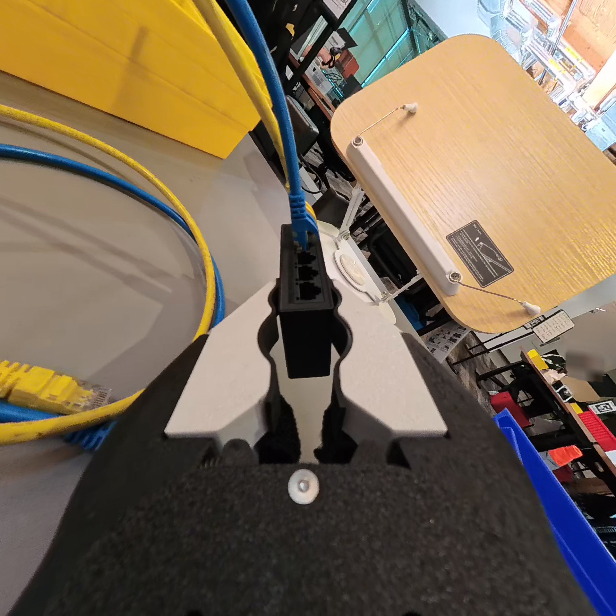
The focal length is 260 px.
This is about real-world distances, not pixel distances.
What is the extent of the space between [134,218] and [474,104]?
15.55 inches

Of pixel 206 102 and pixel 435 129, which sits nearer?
pixel 206 102

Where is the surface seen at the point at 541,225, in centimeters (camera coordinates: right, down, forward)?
(25.6, -9.1, 28.4)

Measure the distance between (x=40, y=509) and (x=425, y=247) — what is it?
0.315 meters

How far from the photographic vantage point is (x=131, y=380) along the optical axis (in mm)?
131

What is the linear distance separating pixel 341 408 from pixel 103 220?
0.192m

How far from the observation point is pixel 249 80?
0.106 metres

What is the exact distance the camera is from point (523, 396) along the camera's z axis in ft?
13.923

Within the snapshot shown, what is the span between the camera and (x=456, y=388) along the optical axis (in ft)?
0.241

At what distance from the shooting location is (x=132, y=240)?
0.577 feet

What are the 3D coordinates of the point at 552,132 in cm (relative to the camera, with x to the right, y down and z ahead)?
(28.1, -20.2, 29.7)

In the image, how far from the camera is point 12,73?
6.94 inches

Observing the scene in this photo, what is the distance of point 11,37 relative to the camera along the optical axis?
161 mm

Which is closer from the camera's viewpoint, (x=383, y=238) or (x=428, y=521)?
(x=428, y=521)

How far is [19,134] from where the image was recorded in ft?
0.521

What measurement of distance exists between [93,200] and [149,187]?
5.3 centimetres

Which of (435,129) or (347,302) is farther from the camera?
(435,129)

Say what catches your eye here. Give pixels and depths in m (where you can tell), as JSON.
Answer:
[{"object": "small black switch", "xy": [305, 333], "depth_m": 0.120}, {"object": "yellow cord", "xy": [256, 96]}, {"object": "grey table", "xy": [83, 260], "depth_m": 0.146}, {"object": "blue bin", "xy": [550, 500], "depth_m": 0.234}, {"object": "tilted wooden tabletop", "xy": [483, 166], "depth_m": 0.301}, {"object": "yellow bin", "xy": [126, 66], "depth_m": 0.201}]
